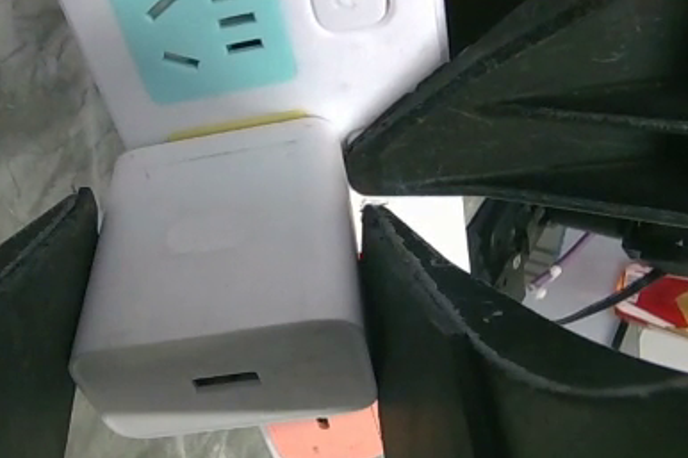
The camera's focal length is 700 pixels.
1. Plotting raw top-origin pixel (x, y) centers on a standard y-up chart, which point sits nearer the chart's bottom, the white adapter at (221, 318) or the socket at (198, 13)?
the socket
2. Is the strip of image to the left of the white adapter at (221, 318) narrower than the strip to its right?
yes
